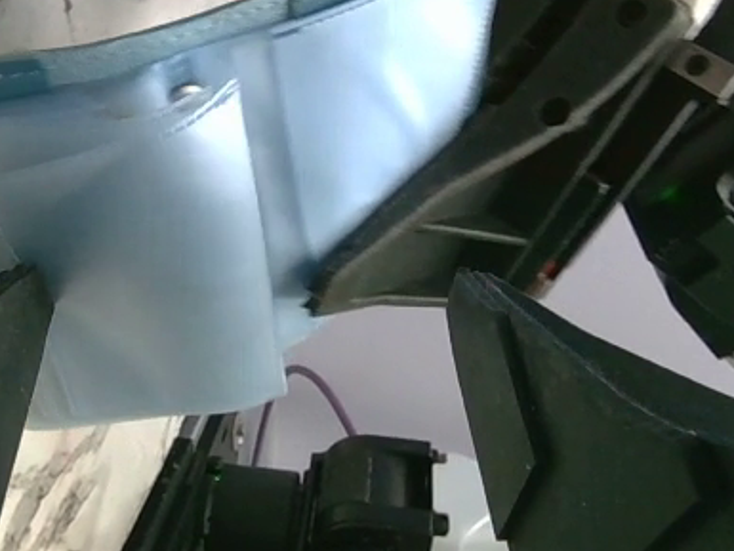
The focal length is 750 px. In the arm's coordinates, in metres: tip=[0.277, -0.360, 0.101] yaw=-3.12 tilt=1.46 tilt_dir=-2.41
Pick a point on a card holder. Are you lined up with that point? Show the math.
Card holder: pixel (143, 227)
Spot straight below the gripper: (198, 286)
Offset right in the picture ≈ -0.010 m
Offset up in the picture ≈ 0.014 m
Picture right, in the arm's axes = (cos(yaw), sin(yaw)) = (cos(-3.12), sin(-3.12)) = (-1.000, -0.022)
Picture up, in the arm's axes = (-sin(yaw), cos(yaw)) = (0.022, -1.000)
Move = offset right * picture right + offset up * picture up = -0.010 * (-1.000, -0.022) + 0.014 * (0.022, -1.000) = (0.010, -0.014) m
Target = tip + move = (0.277, -0.360) + (0.010, -0.014) = (0.287, -0.374) m
Distance to move = sqrt(0.010^2 + (-0.014)^2) = 0.017 m
Lined up (within 0.02 m)? 0.017 < 0.02, so yes
